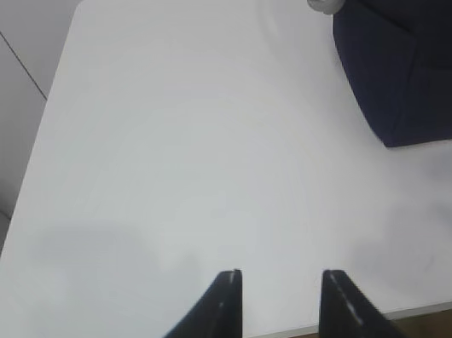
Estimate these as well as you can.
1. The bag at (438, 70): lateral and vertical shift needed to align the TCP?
right 12.8 cm, up 4.2 cm
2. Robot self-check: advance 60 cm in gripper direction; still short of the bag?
no
